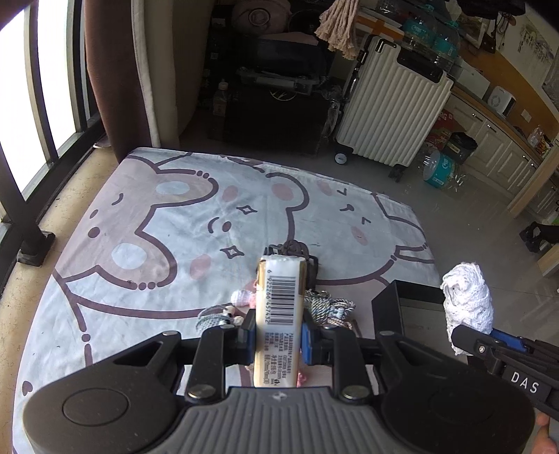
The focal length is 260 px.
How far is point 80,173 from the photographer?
514mm

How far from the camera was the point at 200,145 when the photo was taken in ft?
2.679

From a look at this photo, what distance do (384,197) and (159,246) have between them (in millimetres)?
505

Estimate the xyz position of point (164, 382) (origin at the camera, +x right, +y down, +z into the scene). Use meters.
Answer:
(-0.035, 0.039, 0.067)

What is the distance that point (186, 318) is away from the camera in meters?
0.323

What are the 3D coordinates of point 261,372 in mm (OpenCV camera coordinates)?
(-9, 62, 128)

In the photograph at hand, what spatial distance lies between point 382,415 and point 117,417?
0.063m

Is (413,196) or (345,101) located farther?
(413,196)

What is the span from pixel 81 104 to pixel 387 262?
2.476 ft

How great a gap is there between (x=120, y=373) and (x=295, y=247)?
330mm

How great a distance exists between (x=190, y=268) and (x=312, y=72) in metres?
0.815

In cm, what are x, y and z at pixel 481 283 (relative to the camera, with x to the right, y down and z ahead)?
(16.1, 2.3, 16.0)

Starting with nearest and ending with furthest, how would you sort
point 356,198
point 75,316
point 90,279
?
point 75,316 < point 90,279 < point 356,198

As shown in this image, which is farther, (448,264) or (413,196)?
(413,196)

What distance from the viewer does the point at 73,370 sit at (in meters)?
0.237

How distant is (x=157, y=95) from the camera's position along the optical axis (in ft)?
1.344

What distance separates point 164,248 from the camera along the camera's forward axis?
1.243 feet

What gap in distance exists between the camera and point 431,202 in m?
1.003

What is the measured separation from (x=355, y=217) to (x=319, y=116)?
0.472m

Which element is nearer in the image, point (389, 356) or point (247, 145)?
point (389, 356)

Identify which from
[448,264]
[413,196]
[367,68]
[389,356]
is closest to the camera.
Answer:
[389,356]

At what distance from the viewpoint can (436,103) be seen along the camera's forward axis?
2.336ft

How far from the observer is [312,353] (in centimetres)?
10.0
